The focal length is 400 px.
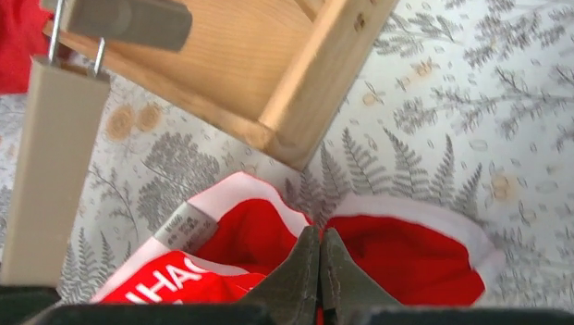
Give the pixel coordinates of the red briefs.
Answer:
[409, 258]

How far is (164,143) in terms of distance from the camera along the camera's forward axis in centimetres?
38.4

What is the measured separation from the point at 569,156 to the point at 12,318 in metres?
0.33

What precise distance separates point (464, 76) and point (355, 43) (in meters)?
0.08

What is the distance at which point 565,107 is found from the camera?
219 millimetres

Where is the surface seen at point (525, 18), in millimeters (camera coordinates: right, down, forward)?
(151, -91, 245)

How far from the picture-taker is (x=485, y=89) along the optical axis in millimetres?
246

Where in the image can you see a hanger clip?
(117, 13)

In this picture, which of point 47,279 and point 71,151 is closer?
point 71,151

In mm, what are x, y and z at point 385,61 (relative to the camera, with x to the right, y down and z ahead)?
(72, -72, 288)

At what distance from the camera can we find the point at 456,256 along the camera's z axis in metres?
0.20

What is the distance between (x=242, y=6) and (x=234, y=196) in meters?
0.20

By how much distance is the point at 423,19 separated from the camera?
0.28m

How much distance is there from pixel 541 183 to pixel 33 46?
507 mm

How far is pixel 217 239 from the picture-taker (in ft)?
0.82

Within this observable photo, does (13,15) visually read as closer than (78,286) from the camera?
No

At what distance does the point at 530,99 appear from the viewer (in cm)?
23.1

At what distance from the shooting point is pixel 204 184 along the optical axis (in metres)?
0.34
